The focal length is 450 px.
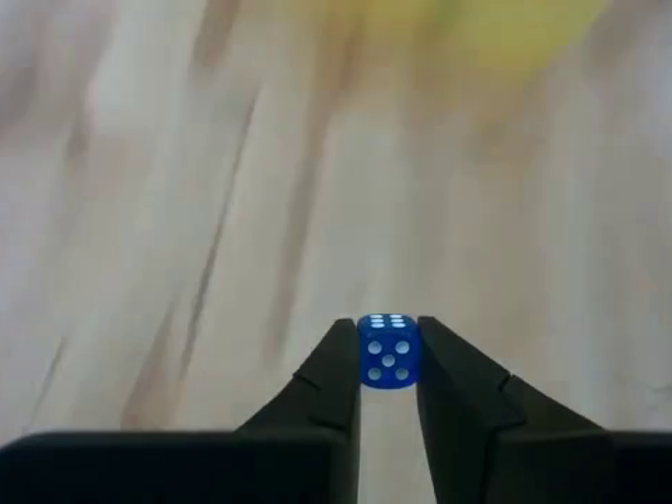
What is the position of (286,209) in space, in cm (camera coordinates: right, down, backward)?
(-2.7, -2.3, -25.1)

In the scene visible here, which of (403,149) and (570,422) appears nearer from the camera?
(570,422)

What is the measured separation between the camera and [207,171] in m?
0.25

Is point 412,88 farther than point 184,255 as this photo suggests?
Yes

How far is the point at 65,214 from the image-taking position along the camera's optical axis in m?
0.23

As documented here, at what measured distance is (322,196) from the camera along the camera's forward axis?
0.845ft

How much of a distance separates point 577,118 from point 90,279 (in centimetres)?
32.4

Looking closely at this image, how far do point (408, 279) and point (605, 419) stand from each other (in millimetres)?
134

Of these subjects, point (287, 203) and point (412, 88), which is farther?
point (412, 88)

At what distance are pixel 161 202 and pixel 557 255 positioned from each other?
0.760ft

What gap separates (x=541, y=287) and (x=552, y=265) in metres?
0.02

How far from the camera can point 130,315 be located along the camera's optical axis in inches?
8.55

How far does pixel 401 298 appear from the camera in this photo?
24.6 centimetres

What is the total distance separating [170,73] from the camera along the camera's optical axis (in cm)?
26.7

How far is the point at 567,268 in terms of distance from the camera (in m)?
0.27

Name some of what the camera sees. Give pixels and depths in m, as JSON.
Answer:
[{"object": "small blue die", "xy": [387, 349], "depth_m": 0.098}]

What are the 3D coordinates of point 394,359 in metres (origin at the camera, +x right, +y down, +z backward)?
(0.013, 0.023, -0.099)

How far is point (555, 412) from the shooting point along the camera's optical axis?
0.203 ft
